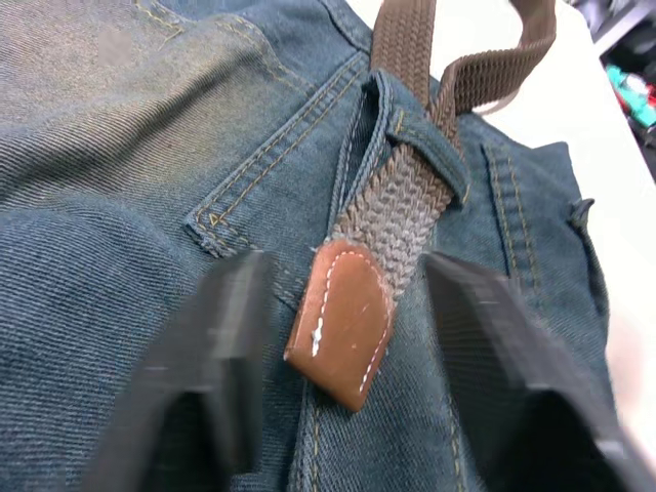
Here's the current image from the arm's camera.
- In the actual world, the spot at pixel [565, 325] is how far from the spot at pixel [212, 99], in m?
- 0.151 metres.
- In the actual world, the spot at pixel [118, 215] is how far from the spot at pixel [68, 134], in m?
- 0.023 metres.
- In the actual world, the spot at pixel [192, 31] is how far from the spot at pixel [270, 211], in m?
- 0.079 metres.
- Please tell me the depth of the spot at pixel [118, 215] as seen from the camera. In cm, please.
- 9.8 centimetres.
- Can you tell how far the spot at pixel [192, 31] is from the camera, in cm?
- 14.9 centimetres.
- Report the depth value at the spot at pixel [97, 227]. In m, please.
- 0.093 metres.
